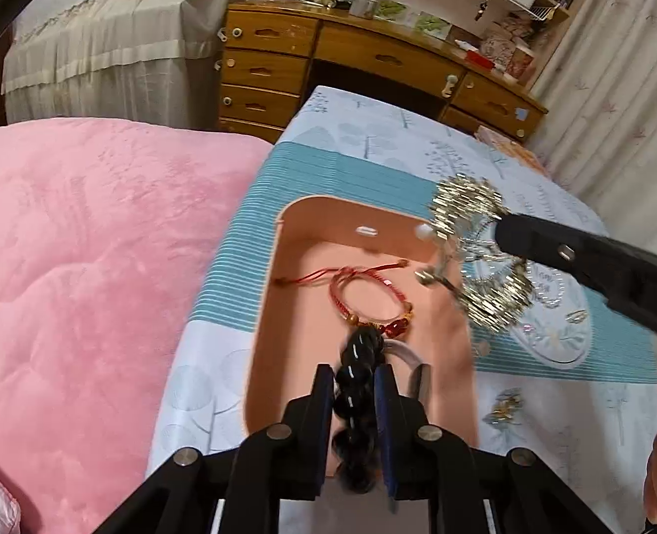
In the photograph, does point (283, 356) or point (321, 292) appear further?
point (321, 292)

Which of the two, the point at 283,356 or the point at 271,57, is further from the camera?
the point at 271,57

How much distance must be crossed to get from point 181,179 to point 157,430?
15.62 inches

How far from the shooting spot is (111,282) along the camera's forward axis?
0.32m

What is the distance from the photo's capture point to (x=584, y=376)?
0.23 m

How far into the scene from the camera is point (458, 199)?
116 millimetres

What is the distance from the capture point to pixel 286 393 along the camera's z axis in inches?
6.82

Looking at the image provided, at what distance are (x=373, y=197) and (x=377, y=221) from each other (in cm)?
8.3

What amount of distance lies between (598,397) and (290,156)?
17.20 inches

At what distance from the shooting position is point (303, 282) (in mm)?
220

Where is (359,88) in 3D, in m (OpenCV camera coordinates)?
(0.098, -0.638, 0.947)

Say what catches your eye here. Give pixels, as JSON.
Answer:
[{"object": "open pink box", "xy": [265, 319]}, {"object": "red string bracelet", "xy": [367, 299]}, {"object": "black bead bracelet", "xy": [360, 348]}, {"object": "pink blanket", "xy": [79, 259]}, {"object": "silver bangle", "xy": [408, 356]}]

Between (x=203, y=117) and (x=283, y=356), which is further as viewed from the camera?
(x=203, y=117)

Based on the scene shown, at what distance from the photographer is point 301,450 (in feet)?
0.23

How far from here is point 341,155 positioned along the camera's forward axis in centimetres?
33.3

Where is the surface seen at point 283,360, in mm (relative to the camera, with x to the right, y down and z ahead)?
(-29, 59, 185)

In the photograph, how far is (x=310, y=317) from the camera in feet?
0.68

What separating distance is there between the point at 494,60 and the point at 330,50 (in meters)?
0.74
